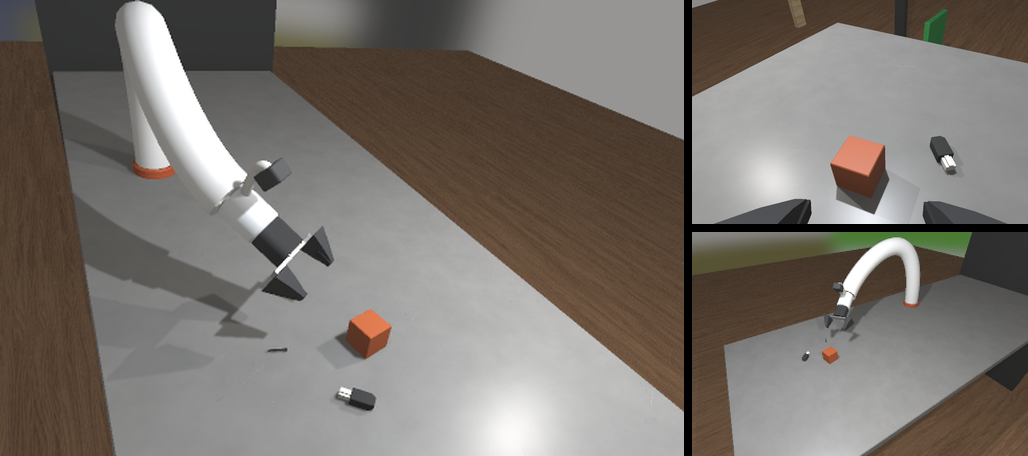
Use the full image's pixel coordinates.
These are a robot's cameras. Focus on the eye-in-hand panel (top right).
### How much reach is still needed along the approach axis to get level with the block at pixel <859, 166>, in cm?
Still 8 cm.

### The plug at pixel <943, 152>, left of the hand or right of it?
Going by the photo, right.

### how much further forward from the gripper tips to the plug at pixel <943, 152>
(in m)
Close to 0.13 m.

